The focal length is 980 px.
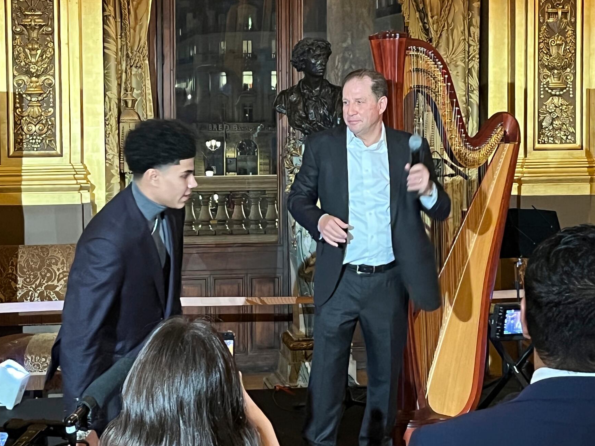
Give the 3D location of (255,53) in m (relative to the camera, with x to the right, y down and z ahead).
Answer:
(-0.26, -1.06, 6.08)

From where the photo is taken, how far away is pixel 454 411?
3.94 meters

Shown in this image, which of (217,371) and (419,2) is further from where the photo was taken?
(419,2)

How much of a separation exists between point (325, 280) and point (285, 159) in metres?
2.15

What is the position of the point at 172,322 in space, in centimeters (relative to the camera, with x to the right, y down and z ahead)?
(-22, 18, 174)

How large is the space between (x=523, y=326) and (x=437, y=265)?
2.71 metres

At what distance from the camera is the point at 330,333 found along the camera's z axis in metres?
3.86

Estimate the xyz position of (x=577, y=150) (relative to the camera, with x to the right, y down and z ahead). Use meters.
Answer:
(1.67, -0.43, 5.90)

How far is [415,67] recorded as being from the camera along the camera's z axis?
388 cm

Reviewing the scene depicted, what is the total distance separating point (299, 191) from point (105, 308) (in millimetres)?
1508

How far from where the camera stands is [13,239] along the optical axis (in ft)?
17.6

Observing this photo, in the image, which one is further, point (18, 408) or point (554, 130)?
point (554, 130)

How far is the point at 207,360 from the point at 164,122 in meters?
1.25

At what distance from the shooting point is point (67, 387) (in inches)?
101

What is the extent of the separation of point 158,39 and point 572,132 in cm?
255

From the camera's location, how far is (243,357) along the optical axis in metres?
6.05

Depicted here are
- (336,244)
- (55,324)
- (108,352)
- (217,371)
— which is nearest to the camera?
(217,371)

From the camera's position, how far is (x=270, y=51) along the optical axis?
609 cm

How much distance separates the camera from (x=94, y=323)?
2.56m

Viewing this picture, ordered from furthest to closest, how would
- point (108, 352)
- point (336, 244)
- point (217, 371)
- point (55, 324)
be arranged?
point (55, 324) → point (336, 244) → point (108, 352) → point (217, 371)

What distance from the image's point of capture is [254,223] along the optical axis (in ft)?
20.2

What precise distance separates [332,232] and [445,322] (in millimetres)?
789

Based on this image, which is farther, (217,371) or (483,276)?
(483,276)
